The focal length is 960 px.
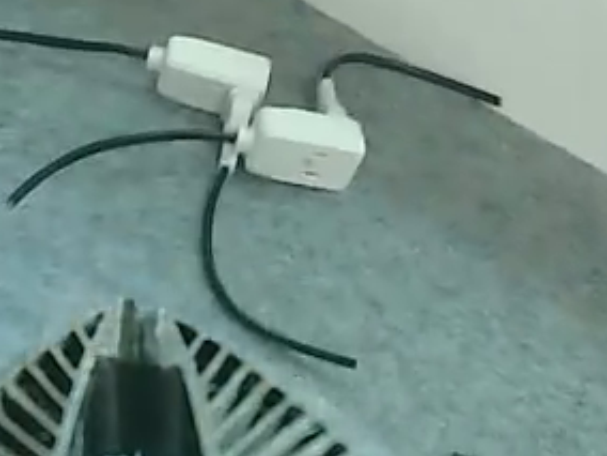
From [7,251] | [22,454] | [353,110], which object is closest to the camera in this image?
[22,454]

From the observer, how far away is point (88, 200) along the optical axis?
1.326 ft

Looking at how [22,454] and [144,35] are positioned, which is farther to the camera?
[144,35]

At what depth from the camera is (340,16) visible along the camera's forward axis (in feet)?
1.81

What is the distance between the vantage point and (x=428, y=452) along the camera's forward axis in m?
0.37

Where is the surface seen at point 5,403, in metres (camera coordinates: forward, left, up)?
(0.101, 0.031, -0.018)

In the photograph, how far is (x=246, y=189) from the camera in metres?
0.43

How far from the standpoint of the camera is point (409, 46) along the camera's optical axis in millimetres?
539

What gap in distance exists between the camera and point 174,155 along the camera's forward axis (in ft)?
1.43

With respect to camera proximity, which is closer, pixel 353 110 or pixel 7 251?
pixel 7 251

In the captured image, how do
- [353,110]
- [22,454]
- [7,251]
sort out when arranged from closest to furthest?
[22,454]
[7,251]
[353,110]

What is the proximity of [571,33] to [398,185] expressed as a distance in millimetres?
119

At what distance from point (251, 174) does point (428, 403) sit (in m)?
0.13

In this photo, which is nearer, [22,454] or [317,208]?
[22,454]

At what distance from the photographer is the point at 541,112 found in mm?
513

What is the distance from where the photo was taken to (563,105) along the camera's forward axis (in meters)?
0.50

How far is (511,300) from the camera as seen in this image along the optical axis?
0.42m

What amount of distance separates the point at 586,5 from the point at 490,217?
11.4 centimetres

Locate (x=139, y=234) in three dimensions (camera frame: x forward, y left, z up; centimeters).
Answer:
(40.0, 6.8, -0.3)

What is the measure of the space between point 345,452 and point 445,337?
30.6 centimetres

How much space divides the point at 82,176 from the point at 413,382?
0.16 metres

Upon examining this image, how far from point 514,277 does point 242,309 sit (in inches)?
4.96

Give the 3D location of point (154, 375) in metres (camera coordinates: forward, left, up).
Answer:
(0.111, 0.017, -0.017)
